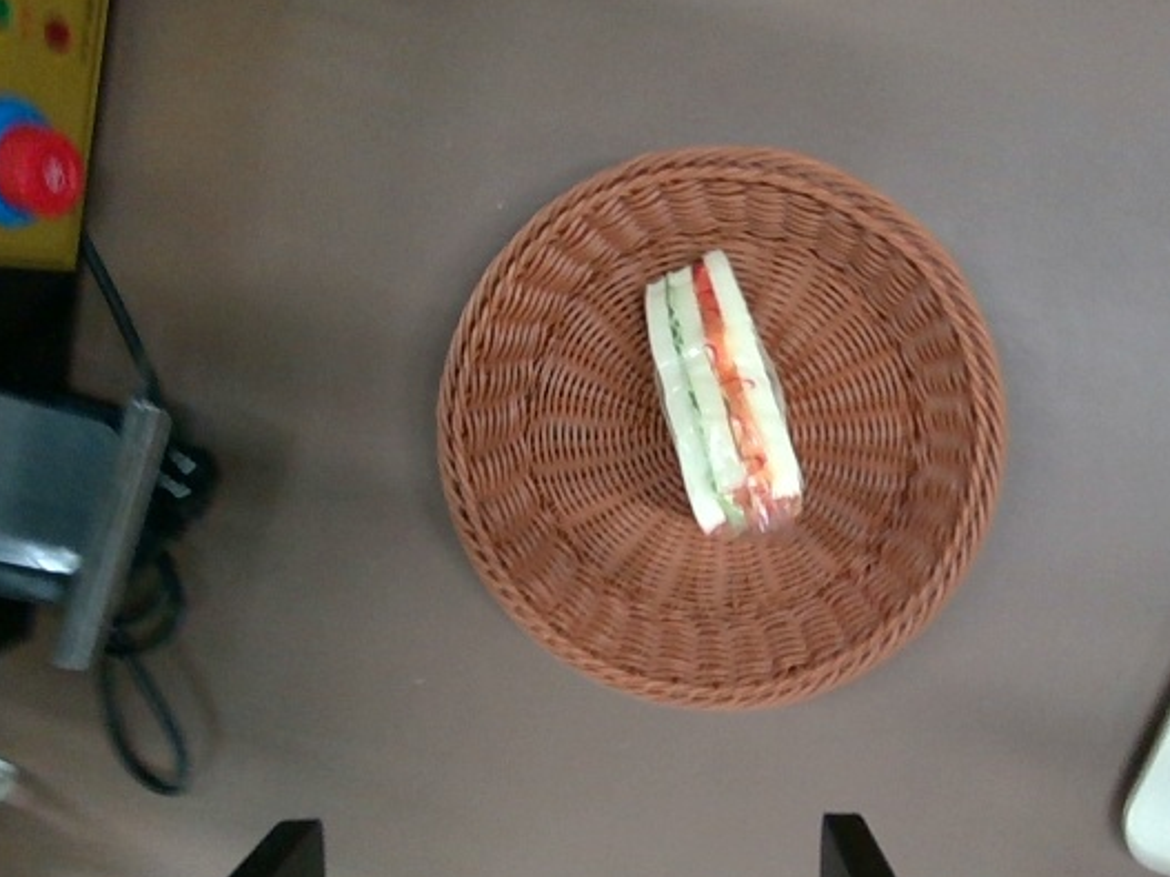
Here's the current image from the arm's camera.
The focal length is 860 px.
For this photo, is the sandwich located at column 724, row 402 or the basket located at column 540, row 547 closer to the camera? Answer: sandwich
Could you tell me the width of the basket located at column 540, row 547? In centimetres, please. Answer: 29.8
